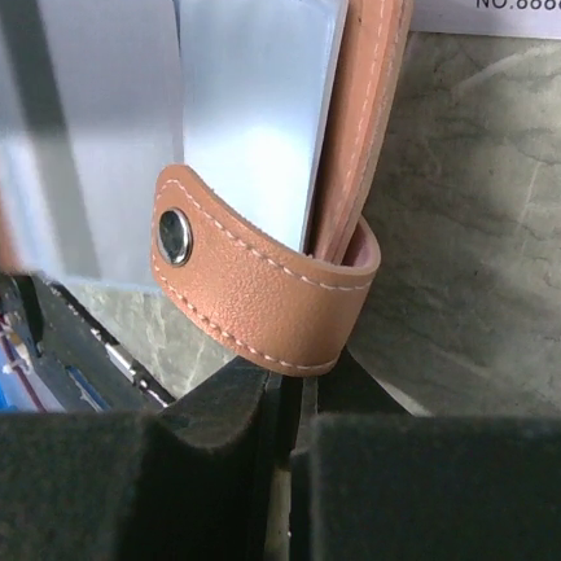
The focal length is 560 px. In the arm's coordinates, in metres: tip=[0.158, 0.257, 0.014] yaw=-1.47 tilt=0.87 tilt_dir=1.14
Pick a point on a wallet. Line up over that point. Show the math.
Wallet: at (270, 296)
Spot straight below the gripper: (322, 309)
Offset right in the image ≈ 0.032 m, after correcting for the viewing angle (in raw pixels, the point is left of the landing spot)
Offset up in the image ≈ 0.037 m
Image right, in the arm's axes = (cos(yaw), sin(yaw)) = (cos(-1.47), sin(-1.47)) = (0.101, -0.995)
Image up, in the arm's axes = (-sin(yaw), cos(yaw)) = (0.995, 0.101)
Move = offset right × image right + offset up × image up = 0.032 × (0.101, -0.995) + 0.037 × (0.995, 0.101) = (0.040, -0.028) m
Goal = tip + move = (0.158, 0.257) + (0.040, -0.028) = (0.198, 0.229) m
Distance to move = √(0.040² + (-0.028)²) = 0.049 m
Lined up to begin with (within 0.02 m)? 0.049 ≥ 0.02, so no
